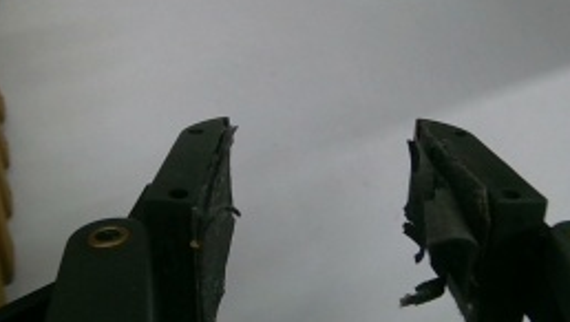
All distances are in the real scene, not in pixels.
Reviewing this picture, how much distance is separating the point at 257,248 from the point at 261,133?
0.04 meters

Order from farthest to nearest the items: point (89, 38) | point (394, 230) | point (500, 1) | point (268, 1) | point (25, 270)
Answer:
point (500, 1) > point (268, 1) > point (89, 38) > point (394, 230) > point (25, 270)

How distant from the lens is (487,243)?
7.6cm

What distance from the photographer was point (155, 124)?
0.558ft

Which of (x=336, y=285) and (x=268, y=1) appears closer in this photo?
(x=336, y=285)

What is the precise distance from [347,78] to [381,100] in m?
0.02

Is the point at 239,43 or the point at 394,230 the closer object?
the point at 394,230

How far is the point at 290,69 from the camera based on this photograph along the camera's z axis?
19.4cm

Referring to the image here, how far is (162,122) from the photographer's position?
6.73 inches

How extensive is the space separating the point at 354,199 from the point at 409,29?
0.10 meters

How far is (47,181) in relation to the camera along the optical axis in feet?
0.50

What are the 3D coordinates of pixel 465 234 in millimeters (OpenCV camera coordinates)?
(30, 12, 80)

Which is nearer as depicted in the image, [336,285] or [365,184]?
[336,285]

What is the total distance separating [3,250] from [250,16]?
131mm

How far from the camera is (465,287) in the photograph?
8.1cm

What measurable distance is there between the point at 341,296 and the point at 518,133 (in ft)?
0.35

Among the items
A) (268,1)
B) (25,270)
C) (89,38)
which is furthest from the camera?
(268,1)

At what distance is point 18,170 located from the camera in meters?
0.15

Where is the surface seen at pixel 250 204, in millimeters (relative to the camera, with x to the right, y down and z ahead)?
(-11, 14, 160)

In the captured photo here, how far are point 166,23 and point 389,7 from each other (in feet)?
0.34

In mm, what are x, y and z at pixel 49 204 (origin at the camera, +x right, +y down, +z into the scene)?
(-73, 13, 149)

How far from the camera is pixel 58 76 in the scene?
0.17 metres

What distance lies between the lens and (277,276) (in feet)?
0.49
